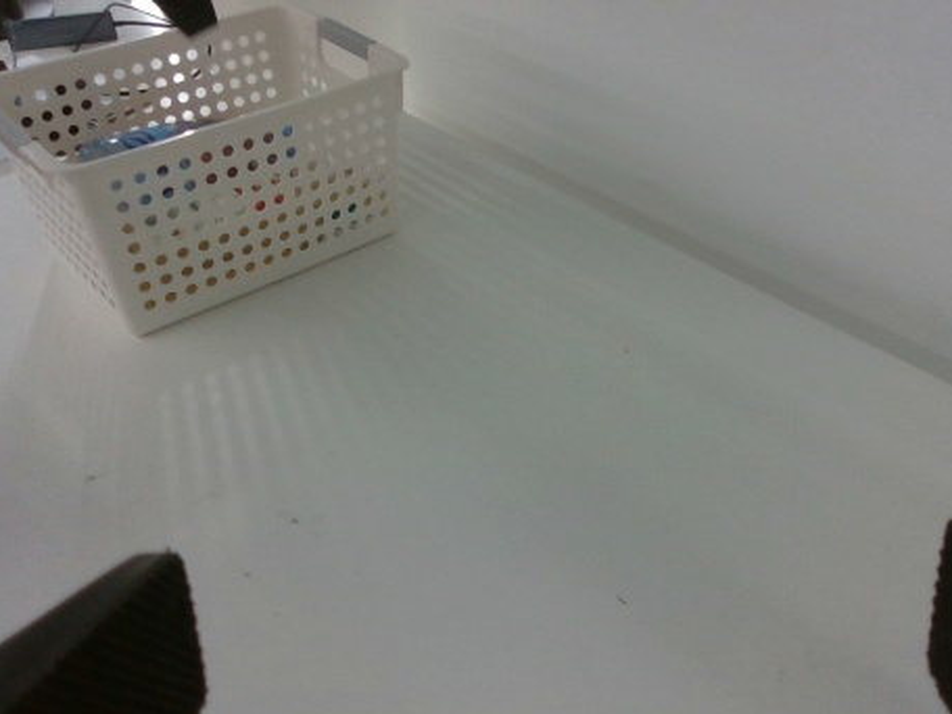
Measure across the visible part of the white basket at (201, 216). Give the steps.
True size: about 26.0 cm
Opposite edges: (38, 211), (394, 122)
Size in pixels = sqrt((394 - 38)^2 + (211 - 122)^2) = 367 px
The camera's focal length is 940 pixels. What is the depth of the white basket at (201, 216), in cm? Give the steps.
Distance from the camera = focal length * true size / size in pixels = 940 * 26.0 / 367 = 66.6 cm
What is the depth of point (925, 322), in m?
0.712
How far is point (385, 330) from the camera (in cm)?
69.2
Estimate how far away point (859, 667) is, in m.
0.497
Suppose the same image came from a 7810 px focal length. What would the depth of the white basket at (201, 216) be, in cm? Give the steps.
Distance from the camera = focal length * true size / size in pixels = 7810 * 26.0 / 367 = 553.3 cm
